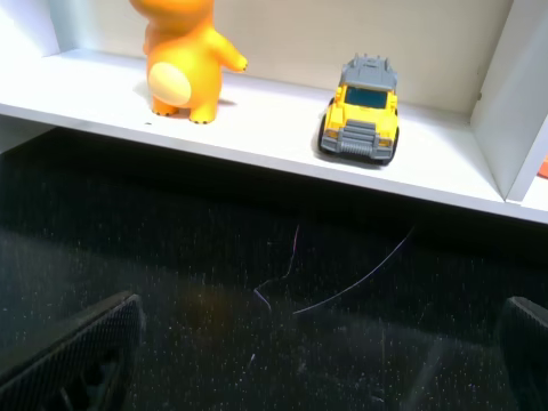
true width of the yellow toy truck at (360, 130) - 2.0 in
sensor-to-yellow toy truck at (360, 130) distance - 11.1 in
